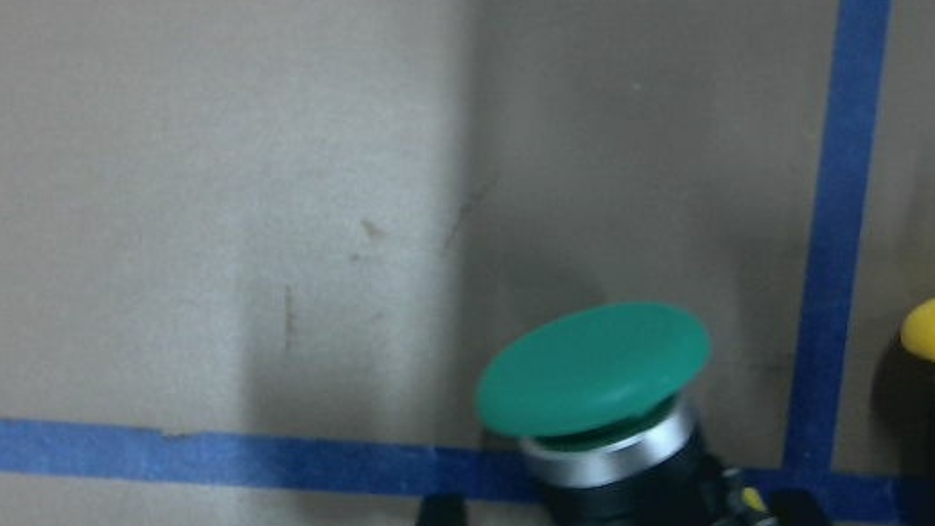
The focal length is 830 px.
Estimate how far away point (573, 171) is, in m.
0.152
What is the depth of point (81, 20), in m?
0.140
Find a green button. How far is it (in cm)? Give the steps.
Position in the image: (598, 368)
Edges: (478, 403), (705, 335)
Size in pixels = sqrt((705 - 478)**2 + (403 - 335)**2) = 237 px
Physical size ~ 3.8 cm
Depth = focal length * physical size / size in pixels = 830 * 3.8 / 237 = 13.3 cm
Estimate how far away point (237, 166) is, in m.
0.145
